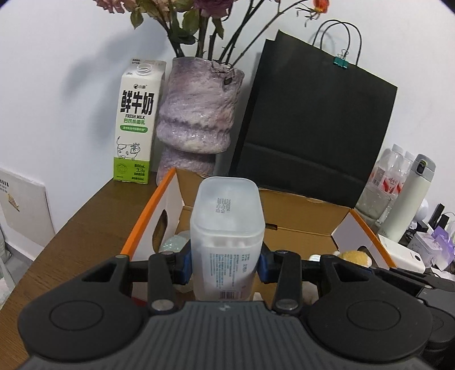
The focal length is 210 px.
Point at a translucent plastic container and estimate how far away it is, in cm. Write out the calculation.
Location: (226, 222)
Edges: (190, 238), (263, 238)
Span in the image = 263 - 190 = 73 px
Physical span ≈ 3.8 cm
Depth = focal length × physical span / span in the image = 210 × 3.8 / 73 = 10.9 cm
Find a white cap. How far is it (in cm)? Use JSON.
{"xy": [395, 148], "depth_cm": 40.3}
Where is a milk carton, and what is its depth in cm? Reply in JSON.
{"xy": [142, 80], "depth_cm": 30.6}
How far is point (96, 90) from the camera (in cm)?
40.1
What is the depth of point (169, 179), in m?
0.290
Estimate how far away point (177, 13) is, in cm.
26.9
